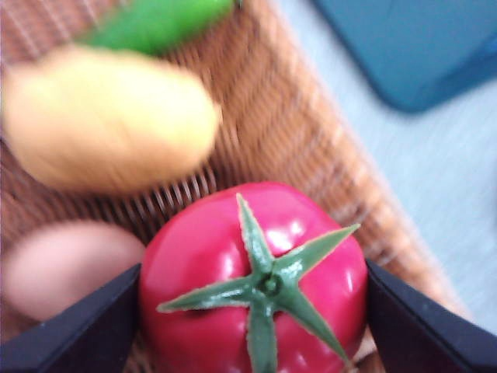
Query: With a tolerance of 4.7 centimeters, is the gripper pointed at the yellow-orange fruit at (x=109, y=128)?
Result: no
Query: left or right of the gripper, the green pepper at (x=156, y=23)?
Result: left
Query: Tell me the up/down offset of the glossy red tomato at (x=252, y=257) relative to the end effector's line of sight in the wrist image. In centimetres, please. Count down as positive.
Result: -1.2
Query: After a 7 centimeters push forward along its pointing axis, is the end effector still shy of the green pepper at (x=156, y=23)?
Result: yes
